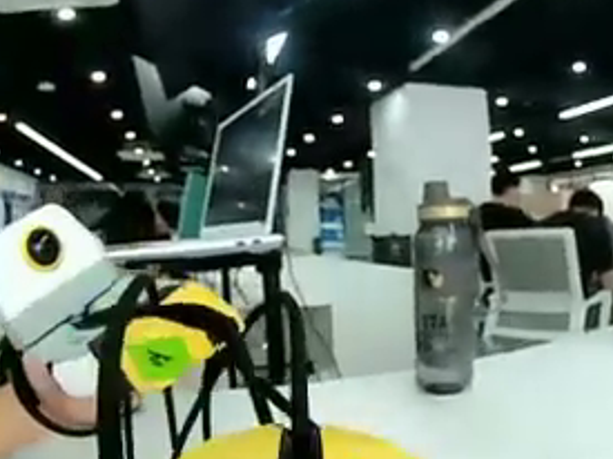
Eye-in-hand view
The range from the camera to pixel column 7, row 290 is 219 mm.
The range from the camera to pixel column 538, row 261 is 1921 mm.
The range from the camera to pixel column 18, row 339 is 224 mm.
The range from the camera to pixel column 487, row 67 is 4616 mm.
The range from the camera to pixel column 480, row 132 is 5040 mm.
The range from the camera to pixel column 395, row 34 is 4055 mm.
